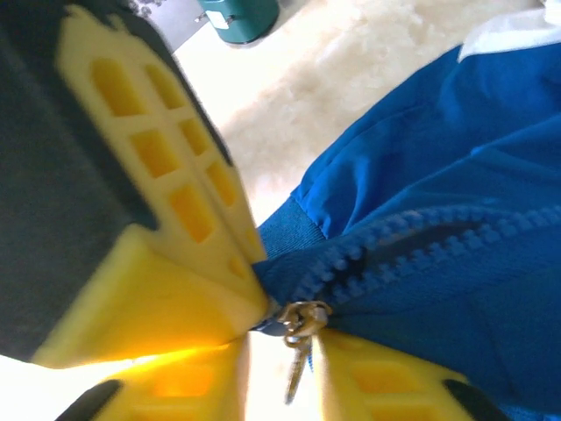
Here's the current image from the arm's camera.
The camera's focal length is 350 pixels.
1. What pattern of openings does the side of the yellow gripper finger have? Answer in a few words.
Rows of squarish holes
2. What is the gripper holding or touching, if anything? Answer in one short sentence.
The gripper is at the end of the blue zip, by its metal slider.
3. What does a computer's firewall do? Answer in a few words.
Blocks unwanted network traffic
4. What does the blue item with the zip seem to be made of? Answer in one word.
Fabric
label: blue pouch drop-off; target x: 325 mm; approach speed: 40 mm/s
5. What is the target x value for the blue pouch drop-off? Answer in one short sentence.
The target x value is 325 mm.
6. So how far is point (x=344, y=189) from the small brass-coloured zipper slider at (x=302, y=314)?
Around 136 mm
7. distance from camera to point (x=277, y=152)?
Around 298 mm
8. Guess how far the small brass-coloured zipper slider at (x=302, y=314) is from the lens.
Around 81 mm
